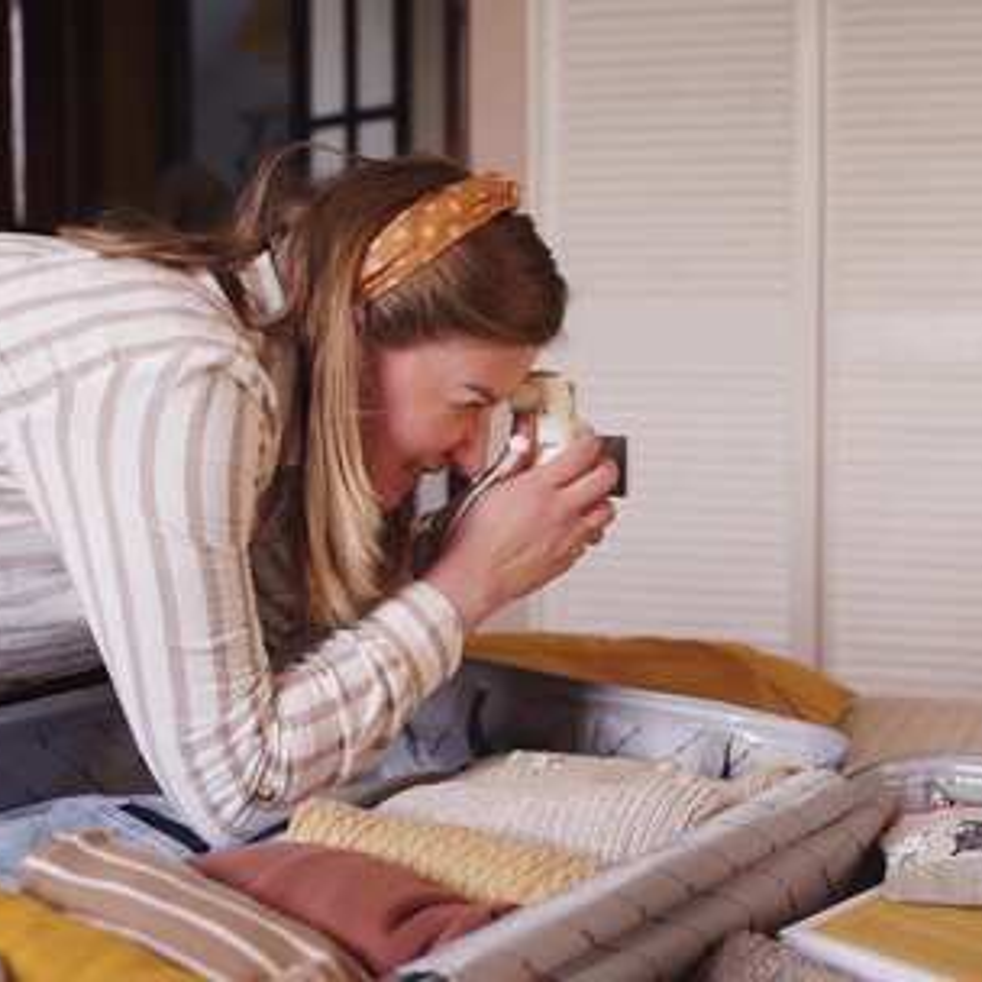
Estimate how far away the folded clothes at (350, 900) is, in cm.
86.7
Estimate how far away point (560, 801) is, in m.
1.085
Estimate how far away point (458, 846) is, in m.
0.971
